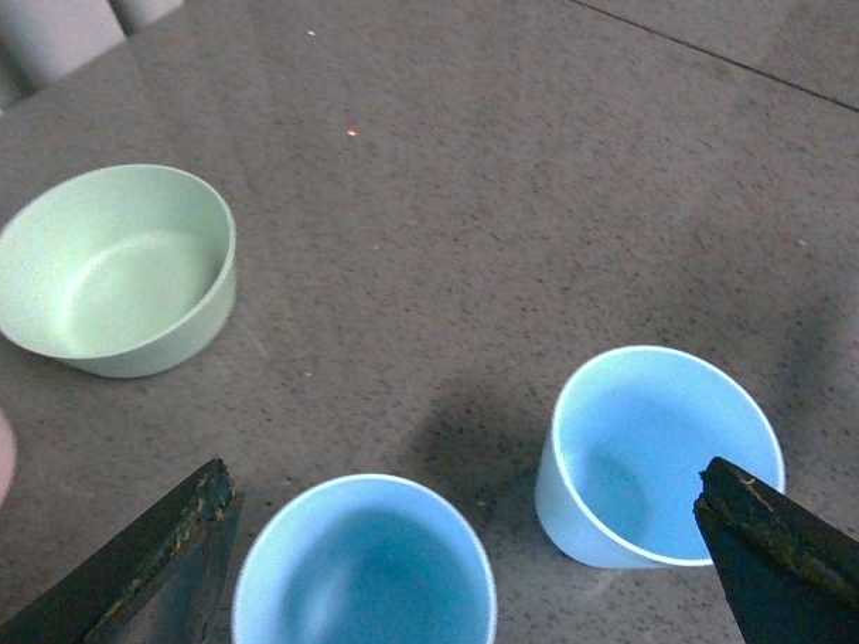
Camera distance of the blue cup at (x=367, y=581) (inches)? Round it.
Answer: 9 inches.
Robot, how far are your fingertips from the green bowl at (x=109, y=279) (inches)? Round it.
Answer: approx 11 inches
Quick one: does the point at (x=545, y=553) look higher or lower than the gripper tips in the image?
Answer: In the image, the point at (x=545, y=553) appears lower than the gripper tips.
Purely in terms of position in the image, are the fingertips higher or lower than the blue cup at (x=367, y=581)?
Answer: In the image, the fingertips appear higher than the blue cup at (x=367, y=581).
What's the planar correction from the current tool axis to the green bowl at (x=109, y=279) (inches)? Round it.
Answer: The sideways and vertical offset from the gripper's axis to the green bowl at (x=109, y=279) is 7 inches left and 2 inches down.
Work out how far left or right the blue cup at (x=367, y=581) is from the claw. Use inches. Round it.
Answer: 1 inch left to line up with the blue cup at (x=367, y=581).
